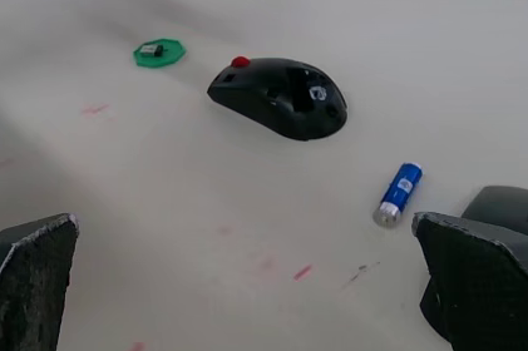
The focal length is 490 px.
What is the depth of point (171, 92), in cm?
40.5
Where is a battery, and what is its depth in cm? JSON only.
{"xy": [396, 196], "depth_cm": 27.4}
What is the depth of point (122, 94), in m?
0.411
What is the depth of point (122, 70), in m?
0.442
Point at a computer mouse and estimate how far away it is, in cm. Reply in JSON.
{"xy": [289, 95], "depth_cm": 33.8}
